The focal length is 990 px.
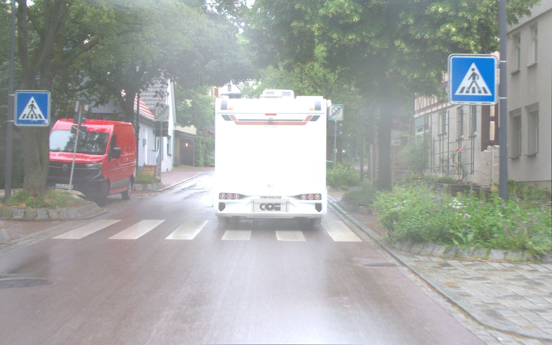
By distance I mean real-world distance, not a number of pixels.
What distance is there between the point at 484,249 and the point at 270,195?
5559 mm

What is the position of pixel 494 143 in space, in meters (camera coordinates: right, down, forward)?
(7.64, -0.89, 34.21)

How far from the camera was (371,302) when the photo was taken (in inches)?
411

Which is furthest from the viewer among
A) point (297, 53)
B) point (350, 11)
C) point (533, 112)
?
point (297, 53)

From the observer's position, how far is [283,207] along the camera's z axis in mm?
18900

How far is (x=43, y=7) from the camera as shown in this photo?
92.6 feet

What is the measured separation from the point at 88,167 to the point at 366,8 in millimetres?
8690

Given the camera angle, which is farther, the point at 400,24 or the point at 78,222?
the point at 400,24

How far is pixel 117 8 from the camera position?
863 inches

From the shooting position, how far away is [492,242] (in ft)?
48.4

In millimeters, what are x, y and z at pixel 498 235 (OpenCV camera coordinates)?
(3369, 996, 14805)

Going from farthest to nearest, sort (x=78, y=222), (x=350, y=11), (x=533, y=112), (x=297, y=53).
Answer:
(x=297, y=53) → (x=533, y=112) → (x=350, y=11) → (x=78, y=222)

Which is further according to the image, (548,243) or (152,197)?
(152,197)

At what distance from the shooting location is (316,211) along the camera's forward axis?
62.1ft

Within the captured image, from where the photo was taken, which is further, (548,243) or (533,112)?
(533,112)

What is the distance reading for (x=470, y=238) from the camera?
1463 cm

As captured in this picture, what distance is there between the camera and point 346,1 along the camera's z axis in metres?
24.5

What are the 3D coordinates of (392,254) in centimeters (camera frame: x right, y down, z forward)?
(187, 134, 1556)

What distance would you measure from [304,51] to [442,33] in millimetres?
4871

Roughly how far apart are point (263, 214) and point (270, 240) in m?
0.52

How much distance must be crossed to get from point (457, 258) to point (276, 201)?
518 centimetres

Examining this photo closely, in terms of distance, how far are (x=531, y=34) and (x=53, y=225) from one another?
1611 centimetres

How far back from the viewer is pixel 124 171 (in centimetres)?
2870
